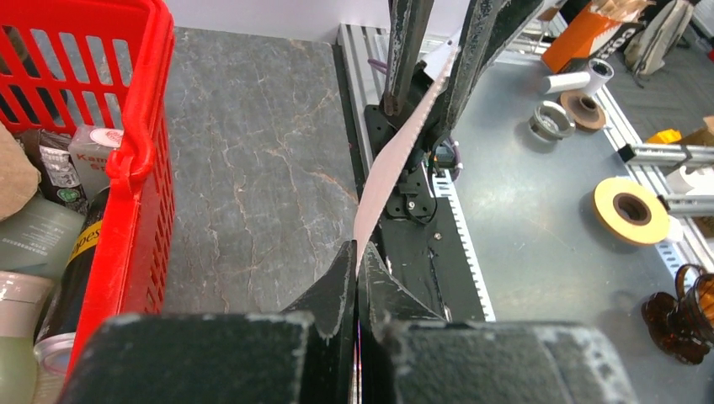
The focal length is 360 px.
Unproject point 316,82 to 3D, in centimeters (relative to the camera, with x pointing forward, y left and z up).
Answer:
(58.4, 7.5, 19.4)

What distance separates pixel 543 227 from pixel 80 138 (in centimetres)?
56.9

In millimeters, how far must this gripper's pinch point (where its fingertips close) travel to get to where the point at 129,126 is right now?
138

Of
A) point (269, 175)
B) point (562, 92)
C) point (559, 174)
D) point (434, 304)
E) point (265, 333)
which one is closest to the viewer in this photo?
point (265, 333)

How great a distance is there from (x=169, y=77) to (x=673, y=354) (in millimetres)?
786

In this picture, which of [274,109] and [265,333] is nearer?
[265,333]

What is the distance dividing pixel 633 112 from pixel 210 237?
272.6cm

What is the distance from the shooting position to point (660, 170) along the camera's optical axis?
692mm

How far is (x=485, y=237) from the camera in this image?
0.510 meters

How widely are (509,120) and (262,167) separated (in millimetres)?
446

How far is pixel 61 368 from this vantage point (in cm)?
23.3

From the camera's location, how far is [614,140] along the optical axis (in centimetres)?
70.2

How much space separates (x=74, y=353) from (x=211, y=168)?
344 mm

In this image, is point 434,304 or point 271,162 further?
point 271,162

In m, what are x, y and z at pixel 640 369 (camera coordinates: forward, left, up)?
(0.463, -0.357, -0.215)

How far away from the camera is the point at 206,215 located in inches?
16.80

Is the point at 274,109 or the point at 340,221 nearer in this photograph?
the point at 340,221

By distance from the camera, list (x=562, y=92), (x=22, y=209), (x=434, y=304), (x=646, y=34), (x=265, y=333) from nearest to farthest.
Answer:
(x=265, y=333), (x=22, y=209), (x=434, y=304), (x=562, y=92), (x=646, y=34)

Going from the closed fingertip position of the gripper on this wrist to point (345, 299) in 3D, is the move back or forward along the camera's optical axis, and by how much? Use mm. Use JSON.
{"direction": "back", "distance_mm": 62}

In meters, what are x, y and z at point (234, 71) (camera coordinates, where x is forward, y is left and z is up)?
(0.553, 0.196, 0.201)

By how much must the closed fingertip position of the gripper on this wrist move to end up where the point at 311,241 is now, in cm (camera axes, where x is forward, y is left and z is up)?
(29.6, 6.0, -2.9)

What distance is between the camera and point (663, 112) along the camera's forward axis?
7.762ft

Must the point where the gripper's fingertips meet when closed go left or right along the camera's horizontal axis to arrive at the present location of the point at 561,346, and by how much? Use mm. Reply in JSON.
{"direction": "right", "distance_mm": 19}

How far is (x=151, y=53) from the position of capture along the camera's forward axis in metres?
0.217

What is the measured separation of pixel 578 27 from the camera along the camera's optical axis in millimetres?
697

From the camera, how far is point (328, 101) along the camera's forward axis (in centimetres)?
56.9

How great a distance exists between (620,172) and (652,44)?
2.611 m
